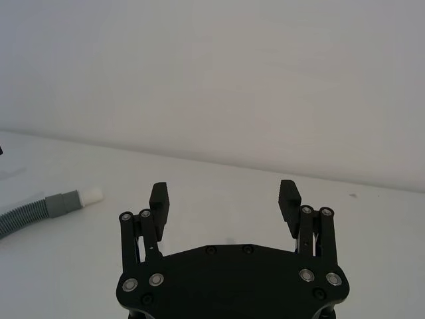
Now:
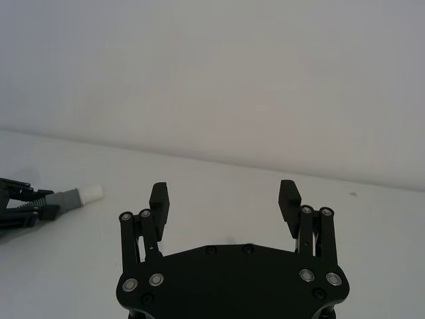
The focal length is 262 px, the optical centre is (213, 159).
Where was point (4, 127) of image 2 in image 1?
[4, 129]
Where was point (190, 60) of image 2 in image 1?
[189, 62]
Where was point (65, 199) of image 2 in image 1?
[65, 200]
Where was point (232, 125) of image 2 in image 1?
[231, 126]
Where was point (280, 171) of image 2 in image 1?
[279, 172]
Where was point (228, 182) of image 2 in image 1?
[228, 183]
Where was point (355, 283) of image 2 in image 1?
[355, 283]
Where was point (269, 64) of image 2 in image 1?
[268, 65]
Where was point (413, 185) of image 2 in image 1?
[413, 185]
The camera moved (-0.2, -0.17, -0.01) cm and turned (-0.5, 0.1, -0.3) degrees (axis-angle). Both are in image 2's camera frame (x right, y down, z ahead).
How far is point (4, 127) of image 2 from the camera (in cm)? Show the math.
In image 1: (4, 129)
Lens distortion: small
With the camera's turn undone = (4, 129) rotated by (0.5, -0.1, 0.3) degrees = (3, 126)
Disparity in x = 3 − 4 = -1 px, too small to triangulate
Depth by eye ≈ 59.5 cm
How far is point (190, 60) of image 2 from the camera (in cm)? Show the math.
In image 1: (189, 62)
Lens distortion: small
With the camera's turn undone = (189, 62) rotated by (0.5, -0.1, 0.3) degrees = (189, 59)
Disparity in x = 189 − 190 = -1 px, too small to triangulate
Depth by eye ≈ 38.7 cm
